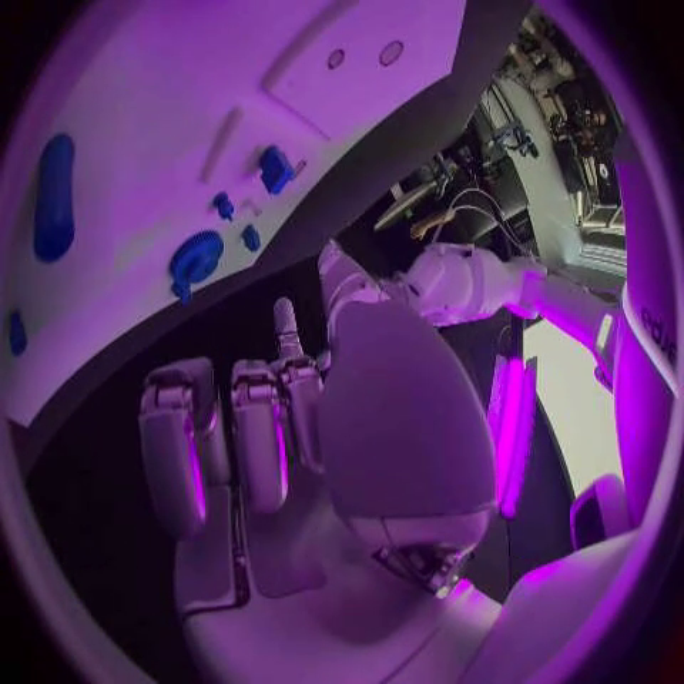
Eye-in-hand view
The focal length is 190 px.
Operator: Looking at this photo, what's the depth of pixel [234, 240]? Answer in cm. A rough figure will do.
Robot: That's 21 cm.
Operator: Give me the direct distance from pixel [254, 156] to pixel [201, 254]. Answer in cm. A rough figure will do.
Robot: It comes to 9 cm.
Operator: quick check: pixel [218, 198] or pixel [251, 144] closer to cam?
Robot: I'd say pixel [251, 144].
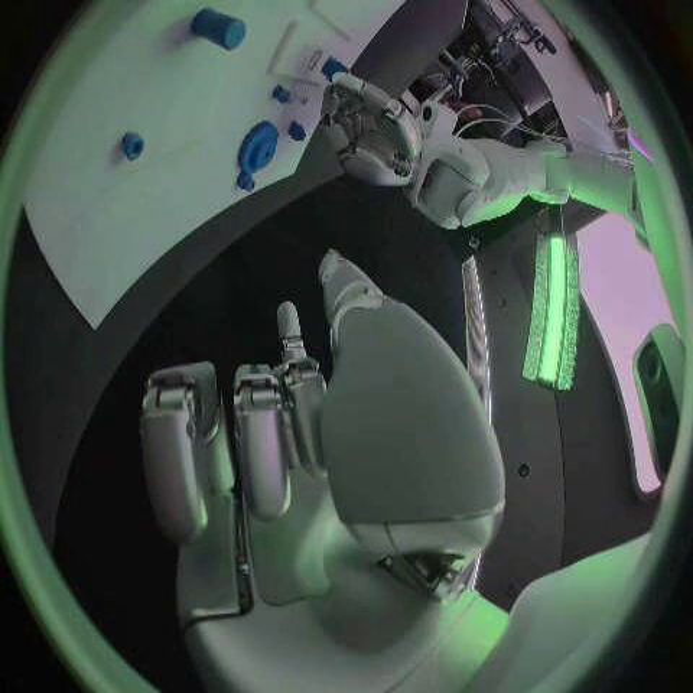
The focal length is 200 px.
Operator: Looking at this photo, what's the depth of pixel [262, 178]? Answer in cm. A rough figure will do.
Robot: That's 26 cm.
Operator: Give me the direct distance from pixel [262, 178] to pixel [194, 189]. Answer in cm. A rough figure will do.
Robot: It comes to 14 cm.
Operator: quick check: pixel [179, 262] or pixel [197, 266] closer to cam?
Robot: I'd say pixel [179, 262].
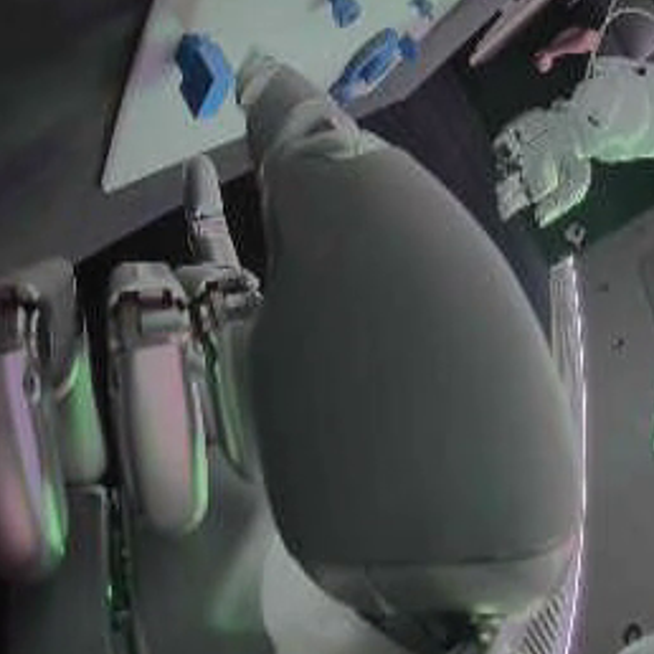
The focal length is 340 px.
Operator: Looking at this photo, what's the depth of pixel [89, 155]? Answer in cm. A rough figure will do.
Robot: That's 14 cm.
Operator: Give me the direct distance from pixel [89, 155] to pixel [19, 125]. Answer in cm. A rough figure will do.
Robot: It comes to 5 cm.
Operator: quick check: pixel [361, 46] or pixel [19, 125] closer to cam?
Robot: I'd say pixel [19, 125].
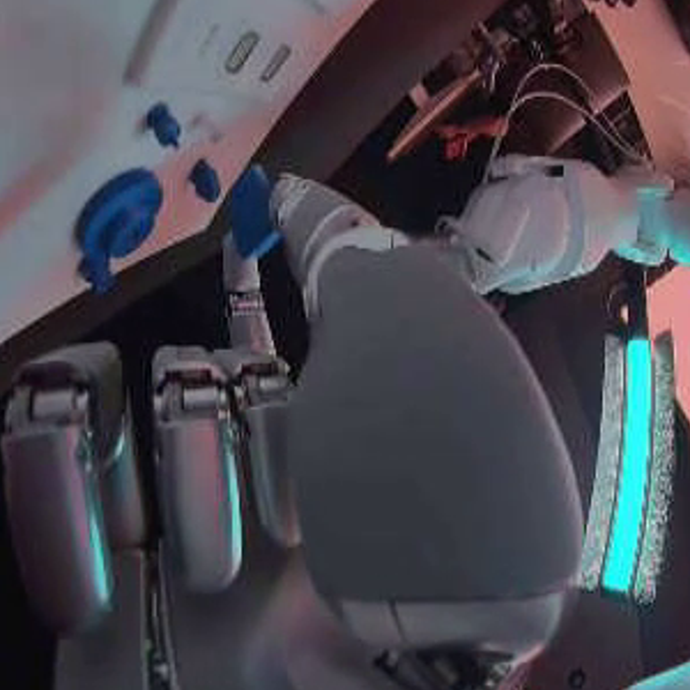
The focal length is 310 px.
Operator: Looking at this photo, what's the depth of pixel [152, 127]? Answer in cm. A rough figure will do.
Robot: That's 13 cm.
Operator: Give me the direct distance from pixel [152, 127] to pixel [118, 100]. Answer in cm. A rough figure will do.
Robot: It comes to 3 cm.
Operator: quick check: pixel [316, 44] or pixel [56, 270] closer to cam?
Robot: I'd say pixel [56, 270].
